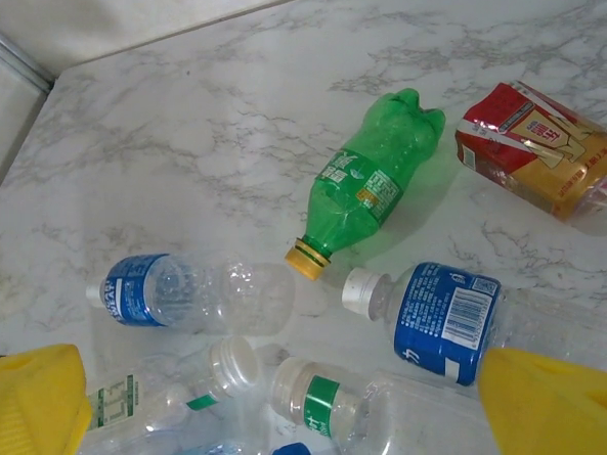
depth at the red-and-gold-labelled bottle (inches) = 9.6
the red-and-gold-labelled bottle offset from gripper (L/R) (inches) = 6.1 to the right
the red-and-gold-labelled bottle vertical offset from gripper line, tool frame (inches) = 0.2 up
